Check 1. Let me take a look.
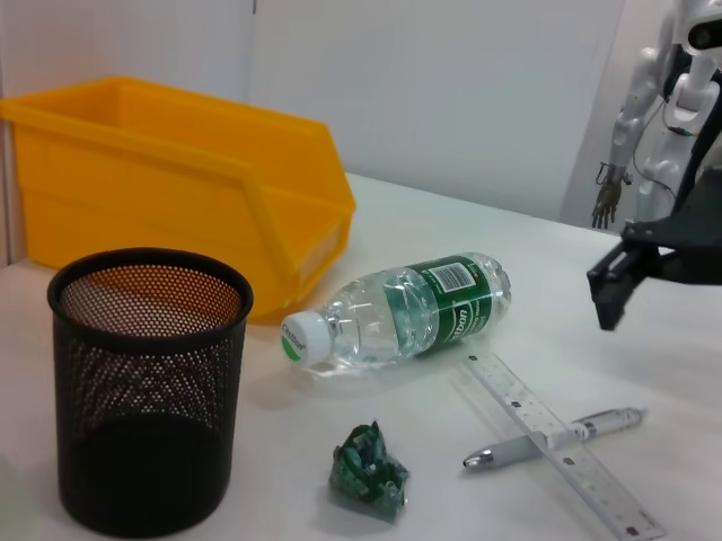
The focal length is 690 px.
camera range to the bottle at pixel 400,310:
42.7 cm
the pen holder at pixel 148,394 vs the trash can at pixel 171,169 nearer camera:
the pen holder
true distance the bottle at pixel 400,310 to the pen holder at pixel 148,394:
19.4 cm
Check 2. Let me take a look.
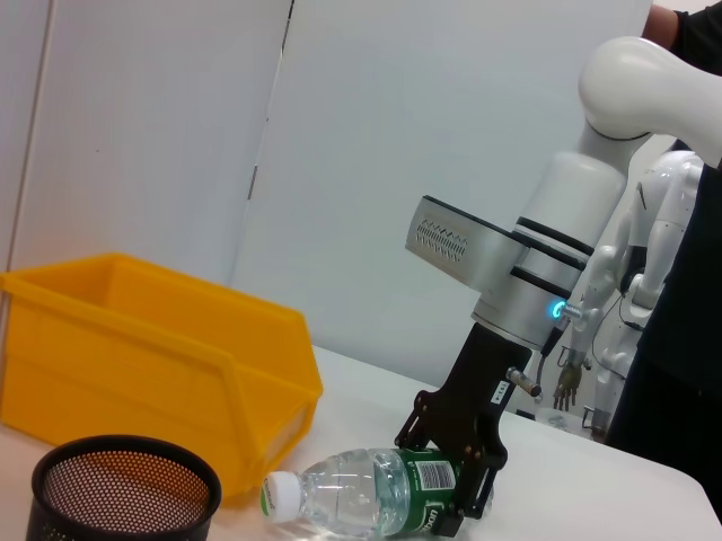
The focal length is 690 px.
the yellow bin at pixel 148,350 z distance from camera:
46.2 cm
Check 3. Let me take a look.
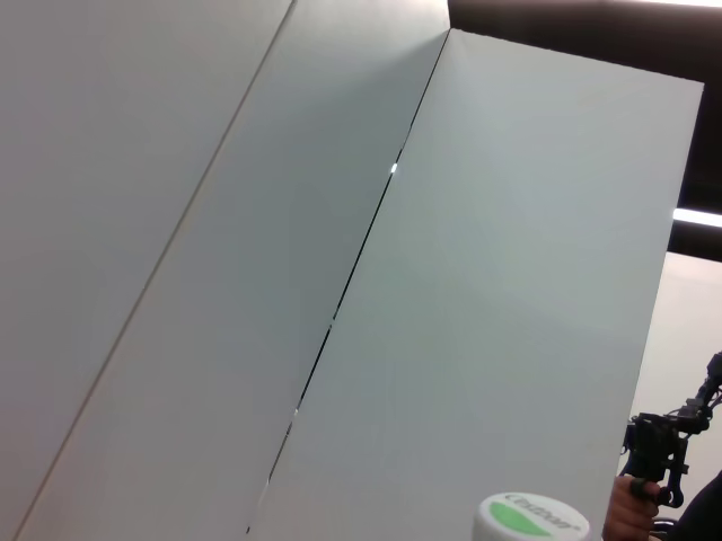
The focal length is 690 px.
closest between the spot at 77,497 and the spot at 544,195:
the spot at 77,497
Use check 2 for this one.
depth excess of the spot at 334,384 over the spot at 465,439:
26.3 cm
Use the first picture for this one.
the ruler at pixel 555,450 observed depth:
39.1 cm
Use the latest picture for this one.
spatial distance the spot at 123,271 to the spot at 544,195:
64.1 cm
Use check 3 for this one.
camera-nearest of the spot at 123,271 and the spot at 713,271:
the spot at 123,271
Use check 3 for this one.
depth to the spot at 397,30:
85.7 cm
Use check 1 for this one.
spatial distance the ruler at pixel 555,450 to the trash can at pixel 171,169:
28.2 cm
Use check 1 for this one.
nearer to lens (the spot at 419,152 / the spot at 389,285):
the spot at 389,285
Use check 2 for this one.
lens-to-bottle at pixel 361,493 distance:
45.1 cm
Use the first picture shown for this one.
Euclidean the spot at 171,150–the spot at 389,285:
15.8 cm
